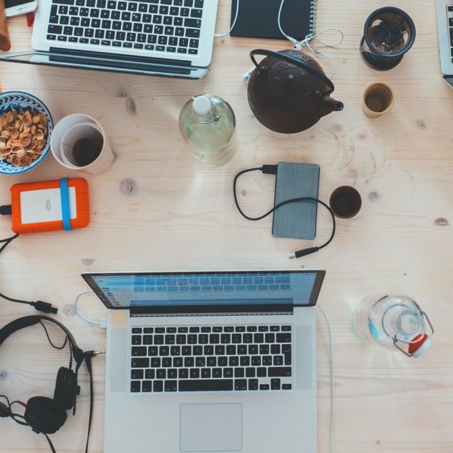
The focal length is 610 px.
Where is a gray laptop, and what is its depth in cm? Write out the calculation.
Location: (211, 364)
Edges: (107, 368), (314, 363)
Size in pixels = sqrt((314 - 107)**2 + (368 - 363)**2) = 207 px
True size ~ 35.3 cm
Distance from the camera = focal length * true size / size in pixels = 610 * 35.3 / 207 = 104.0 cm
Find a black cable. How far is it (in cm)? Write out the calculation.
Location: (284, 203)
Edges: (236, 173), (329, 242)
Size in pixels = sqrt((329 - 236)**2 + (242 - 173)**2) = 116 px
True size ~ 20.8 cm
Distance from the camera = focal length * true size / size in pixels = 610 * 20.8 / 116 = 109.4 cm
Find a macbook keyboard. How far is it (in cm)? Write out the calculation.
Location: (211, 358)
Edges: (131, 360), (290, 356)
Size in pixels = sqrt((290 - 131)**2 + (360 - 356)**2) = 159 px
True size ~ 27.2 cm
Distance from the camera = focal length * true size / size in pixels = 610 * 27.2 / 159 = 104.4 cm
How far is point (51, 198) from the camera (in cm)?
108.2
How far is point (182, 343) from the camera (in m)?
1.049
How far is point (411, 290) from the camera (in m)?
1.094
